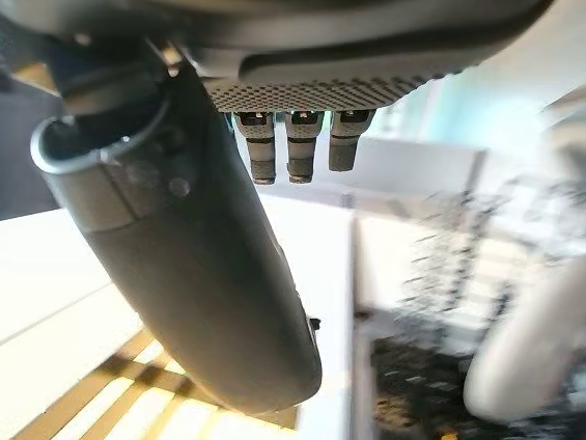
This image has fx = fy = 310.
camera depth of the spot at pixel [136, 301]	6.2 centimetres
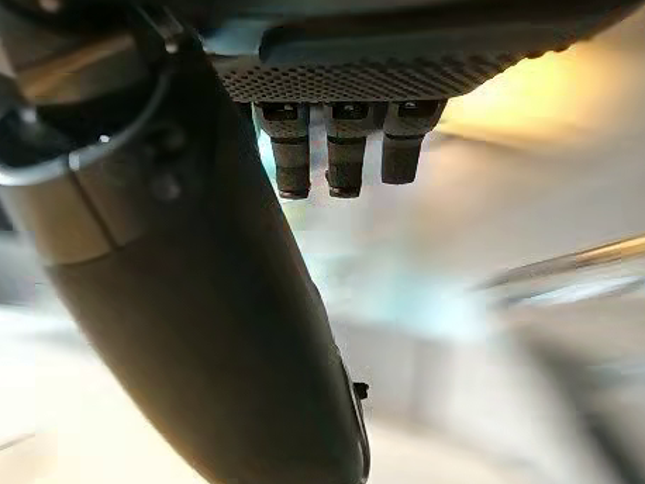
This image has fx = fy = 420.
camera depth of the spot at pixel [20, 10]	4.5 centimetres
